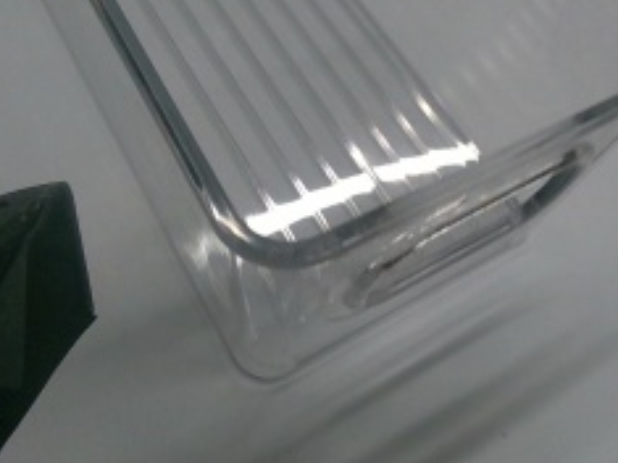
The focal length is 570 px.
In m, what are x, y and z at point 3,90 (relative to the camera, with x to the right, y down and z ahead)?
(-0.122, -0.057, 0.237)

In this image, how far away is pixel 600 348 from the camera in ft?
0.886

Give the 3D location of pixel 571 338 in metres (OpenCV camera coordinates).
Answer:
(0.125, 0.051, 0.263)

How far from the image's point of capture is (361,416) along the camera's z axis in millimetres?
201

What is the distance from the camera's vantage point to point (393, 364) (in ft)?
0.678

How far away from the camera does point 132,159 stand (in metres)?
0.242

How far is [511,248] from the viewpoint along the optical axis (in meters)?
0.285

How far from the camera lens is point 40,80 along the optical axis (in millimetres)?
244

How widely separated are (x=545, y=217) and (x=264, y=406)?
0.671 ft

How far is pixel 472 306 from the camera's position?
9.46 inches

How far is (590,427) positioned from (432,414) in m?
0.082

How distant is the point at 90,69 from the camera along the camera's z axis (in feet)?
0.813

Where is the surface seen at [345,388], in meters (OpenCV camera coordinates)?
(0.014, 0.057, 0.206)

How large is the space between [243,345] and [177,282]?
3.7cm

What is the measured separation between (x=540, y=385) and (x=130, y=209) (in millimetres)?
184

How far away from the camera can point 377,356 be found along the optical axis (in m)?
0.208
